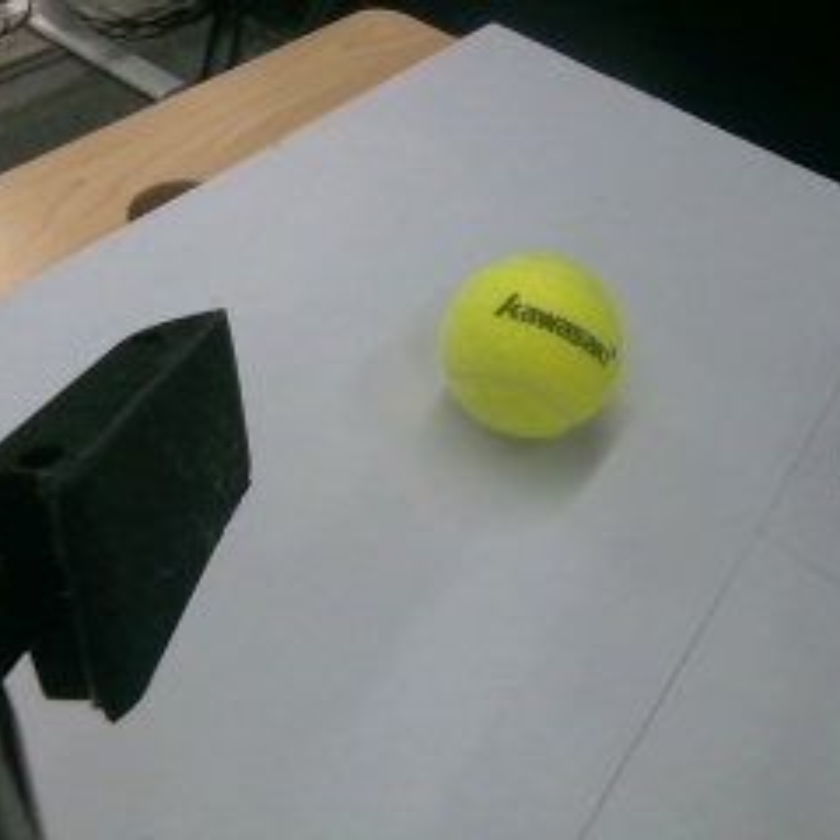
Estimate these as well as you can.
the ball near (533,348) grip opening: 0.064 metres
